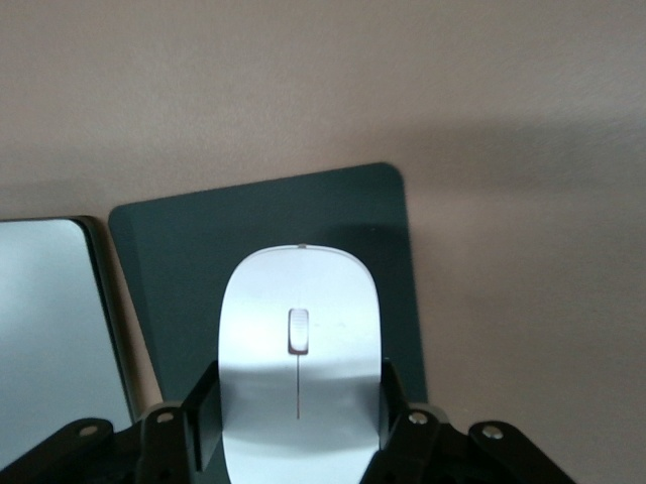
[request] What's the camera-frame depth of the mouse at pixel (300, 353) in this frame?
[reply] Somewhere near 131 mm.
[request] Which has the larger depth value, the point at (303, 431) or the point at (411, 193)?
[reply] It would be the point at (411, 193).
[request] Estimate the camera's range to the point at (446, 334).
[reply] 215 mm from the camera.
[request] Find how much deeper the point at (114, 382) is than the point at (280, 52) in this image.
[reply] My estimate is 47 mm.
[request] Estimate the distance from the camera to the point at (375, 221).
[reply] 202 mm.
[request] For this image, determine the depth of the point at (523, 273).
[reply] Looks like 201 mm.
